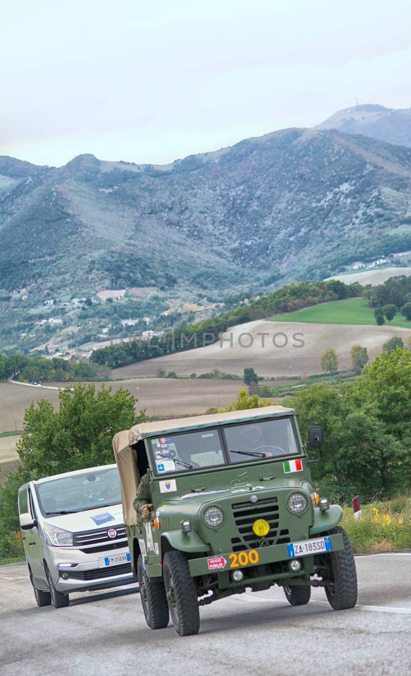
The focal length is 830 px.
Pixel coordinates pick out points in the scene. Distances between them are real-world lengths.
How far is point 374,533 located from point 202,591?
26.6ft

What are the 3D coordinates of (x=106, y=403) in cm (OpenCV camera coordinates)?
(-573, 377, 4819)

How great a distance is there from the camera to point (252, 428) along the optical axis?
9102 mm

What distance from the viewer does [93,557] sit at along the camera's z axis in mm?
13453

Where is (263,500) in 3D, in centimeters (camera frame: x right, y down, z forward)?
(55, 154, 794)

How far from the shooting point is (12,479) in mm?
56312

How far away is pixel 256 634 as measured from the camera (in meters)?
7.18

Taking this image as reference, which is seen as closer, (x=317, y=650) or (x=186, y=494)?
(x=317, y=650)

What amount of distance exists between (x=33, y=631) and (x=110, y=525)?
11.1ft

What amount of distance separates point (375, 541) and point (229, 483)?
7.19m

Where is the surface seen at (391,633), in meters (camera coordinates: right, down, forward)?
(1.40, 2.22, 6.29)

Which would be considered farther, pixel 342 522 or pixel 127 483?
pixel 342 522

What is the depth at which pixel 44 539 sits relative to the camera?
45.2 feet

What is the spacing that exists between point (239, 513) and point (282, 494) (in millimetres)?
458

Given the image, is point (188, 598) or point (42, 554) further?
point (42, 554)

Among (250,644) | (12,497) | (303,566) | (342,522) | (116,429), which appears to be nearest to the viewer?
(250,644)

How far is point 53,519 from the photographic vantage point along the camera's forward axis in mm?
13898

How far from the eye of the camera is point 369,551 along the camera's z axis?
1479cm

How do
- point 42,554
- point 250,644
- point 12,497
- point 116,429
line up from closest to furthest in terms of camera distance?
point 250,644 → point 42,554 → point 116,429 → point 12,497

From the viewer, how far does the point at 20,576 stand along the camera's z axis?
23.6 meters

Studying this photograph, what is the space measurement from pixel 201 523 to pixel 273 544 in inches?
28.6

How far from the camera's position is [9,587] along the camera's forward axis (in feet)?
64.6

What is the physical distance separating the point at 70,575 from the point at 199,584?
19.3 feet
